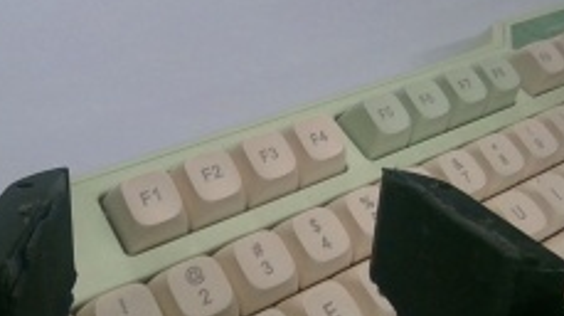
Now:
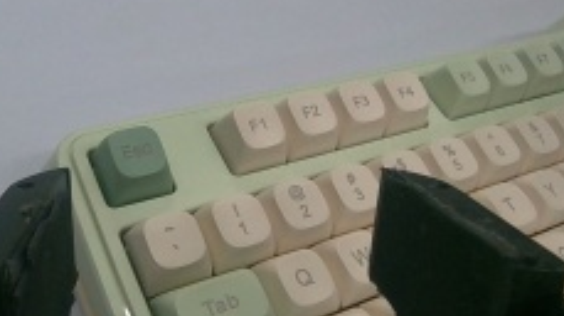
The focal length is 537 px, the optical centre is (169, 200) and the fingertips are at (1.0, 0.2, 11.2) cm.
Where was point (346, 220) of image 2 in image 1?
[253, 299]
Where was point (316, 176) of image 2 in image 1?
[222, 247]
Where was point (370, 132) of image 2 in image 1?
[282, 186]
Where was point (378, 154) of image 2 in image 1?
[291, 212]
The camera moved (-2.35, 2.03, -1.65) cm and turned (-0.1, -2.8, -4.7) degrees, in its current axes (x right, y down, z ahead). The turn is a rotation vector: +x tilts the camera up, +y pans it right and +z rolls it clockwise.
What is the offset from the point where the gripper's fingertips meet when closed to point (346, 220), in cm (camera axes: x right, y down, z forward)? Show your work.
In image 1: (253, 299)
Lens distortion: small
Without the rotation = (253, 299) rotated by (0.1, 2.8, 4.7) degrees = (272, 307)
Parallax in y = 307 − 220 = 87 px
Pixels from centre = 307 − 200 = 107 px
Depth = (focal length × move down − pixels from centre × move ahead) ÷ parallax = (537 × 2.03 − 107 × (-1.65)) ÷ 87 = (1090.11 − (-176.55)) ÷ 87 = 1266.66 ÷ 87 = 14.6 cm
Right of the camera = (x − centre x) × depth ÷ focal length = (346 − 169) × 14.6 ÷ 537 = 4.8 cm
Down from the camera = (y − centre y) × depth ÷ focal length = (220 − 200) × 14.6 ÷ 537 = 0.5 cm
Offset = (right, down, depth) − fingertips = (4.8, 0.5, 14.6) − (1.0, 0.2, 11.2) = (3.8, 0.3, 3.4) cm
Between the fingers? no
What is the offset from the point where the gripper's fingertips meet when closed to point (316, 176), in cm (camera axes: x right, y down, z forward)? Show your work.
In image 1: (222, 247)
Lens distortion: small
Without the rotation = (222, 247) rotated by (0.1, 2.8, 4.7) degrees = (245, 252)
Parallax in y = 252 − 176 = 76 px
Pixels from centre = 252 − 200 = 52 px
Depth = (focal length × move down − pixels from centre × move ahead) ÷ parallax = (537 × 2.03 − 52 × (-1.65)) ÷ 76 = (1090.11 − (-85.8)) ÷ 76 = 1175.91 ÷ 76 = 15.5 cm
Right of the camera = (x − centre x) × depth ÷ focal length = (316 − 169) × 15.5 ÷ 537 = 4.2 cm
Down from the camera = (y − centre y) × depth ÷ focal length = (176 − 200) × 15.5 ÷ 537 = -0.7 cm
Offset = (right, down, depth) − fingertips = (4.2, -0.7, 15.5) − (1.0, 0.2, 11.2) = (3.2, -0.9, 4.3) cm
Between the fingers? no
